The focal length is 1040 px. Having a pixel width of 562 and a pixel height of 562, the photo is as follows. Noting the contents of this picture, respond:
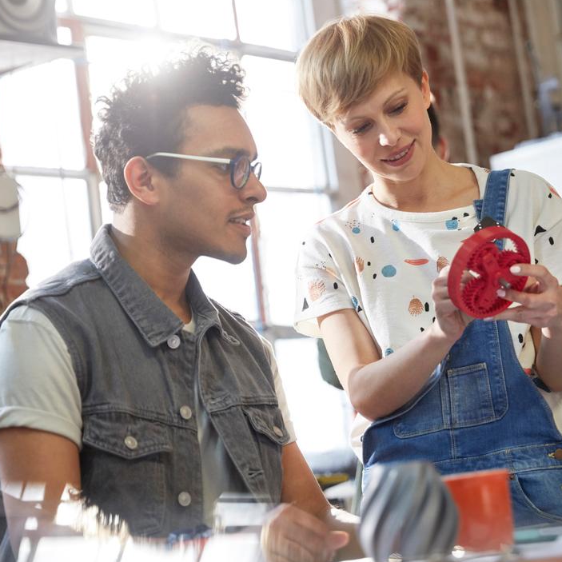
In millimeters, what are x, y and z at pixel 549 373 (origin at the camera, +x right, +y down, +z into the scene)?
(370, 128, 1437)

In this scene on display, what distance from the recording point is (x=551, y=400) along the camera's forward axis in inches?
57.4

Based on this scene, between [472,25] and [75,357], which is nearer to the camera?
[75,357]

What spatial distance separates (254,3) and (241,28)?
5.1 inches

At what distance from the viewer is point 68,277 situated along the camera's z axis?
1.45 metres

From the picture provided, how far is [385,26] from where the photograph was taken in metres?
1.54

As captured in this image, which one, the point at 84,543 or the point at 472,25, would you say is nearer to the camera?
the point at 84,543

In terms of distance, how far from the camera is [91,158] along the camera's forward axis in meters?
3.02

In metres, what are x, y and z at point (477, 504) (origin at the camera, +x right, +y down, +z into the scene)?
(0.15, 0.17, 0.81)

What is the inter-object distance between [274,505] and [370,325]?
576 millimetres

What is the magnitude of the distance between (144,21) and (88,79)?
1.29 ft

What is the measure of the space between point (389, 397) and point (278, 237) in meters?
2.21

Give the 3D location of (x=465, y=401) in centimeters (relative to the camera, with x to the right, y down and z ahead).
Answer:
(25, 17, 144)

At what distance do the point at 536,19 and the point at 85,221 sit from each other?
91.1 inches

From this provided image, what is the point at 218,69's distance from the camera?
1.67 metres

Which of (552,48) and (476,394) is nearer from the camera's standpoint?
(476,394)

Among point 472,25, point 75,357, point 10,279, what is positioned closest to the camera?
point 75,357

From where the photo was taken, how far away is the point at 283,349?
3.54 metres

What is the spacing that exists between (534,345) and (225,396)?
447 mm

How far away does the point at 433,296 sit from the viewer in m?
1.21

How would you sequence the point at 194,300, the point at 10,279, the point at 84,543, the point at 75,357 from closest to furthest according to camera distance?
the point at 84,543 → the point at 75,357 → the point at 194,300 → the point at 10,279

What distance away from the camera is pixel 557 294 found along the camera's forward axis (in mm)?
1272

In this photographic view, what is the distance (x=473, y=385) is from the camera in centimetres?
145
